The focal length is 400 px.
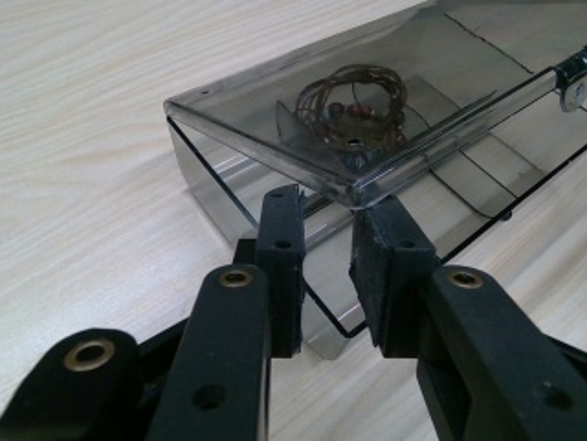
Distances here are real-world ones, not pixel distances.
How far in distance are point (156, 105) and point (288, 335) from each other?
203 millimetres

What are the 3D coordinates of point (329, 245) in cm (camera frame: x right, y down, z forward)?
(1.8, 1.2, 19.6)

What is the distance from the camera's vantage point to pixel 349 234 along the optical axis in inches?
7.88

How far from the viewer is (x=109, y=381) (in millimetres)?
54

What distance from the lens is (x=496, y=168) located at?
0.768 ft

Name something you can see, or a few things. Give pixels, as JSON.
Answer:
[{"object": "small metal latch", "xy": [576, 78]}]

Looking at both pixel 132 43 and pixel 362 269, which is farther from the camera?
pixel 132 43

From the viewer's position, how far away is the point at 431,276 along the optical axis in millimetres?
75

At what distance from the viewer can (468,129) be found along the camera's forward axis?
10.8cm

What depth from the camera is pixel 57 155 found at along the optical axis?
217mm

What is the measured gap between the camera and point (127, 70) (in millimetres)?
258

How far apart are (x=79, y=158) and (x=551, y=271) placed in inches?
10.04

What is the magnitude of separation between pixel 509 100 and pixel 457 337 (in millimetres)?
88

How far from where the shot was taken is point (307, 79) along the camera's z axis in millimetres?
182

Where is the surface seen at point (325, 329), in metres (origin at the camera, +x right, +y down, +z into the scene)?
(0.011, 0.036, 0.131)

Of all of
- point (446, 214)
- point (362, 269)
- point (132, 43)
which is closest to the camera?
point (362, 269)

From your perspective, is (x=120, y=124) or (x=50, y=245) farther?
(x=120, y=124)

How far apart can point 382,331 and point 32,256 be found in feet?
0.562
